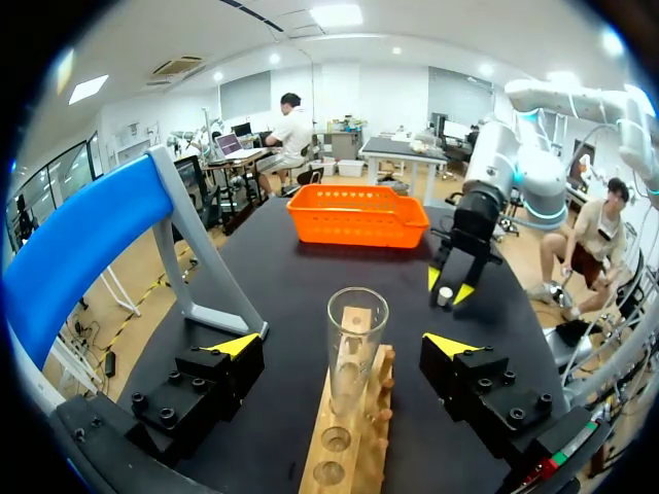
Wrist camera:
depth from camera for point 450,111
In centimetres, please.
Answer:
380.5 cm
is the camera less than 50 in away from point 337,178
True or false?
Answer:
false
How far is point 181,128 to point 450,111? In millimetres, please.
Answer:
6284 mm
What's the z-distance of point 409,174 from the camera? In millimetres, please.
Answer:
3649 mm
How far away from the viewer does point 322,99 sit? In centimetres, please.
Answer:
407.4 cm
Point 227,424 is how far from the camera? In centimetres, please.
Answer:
17.6 cm
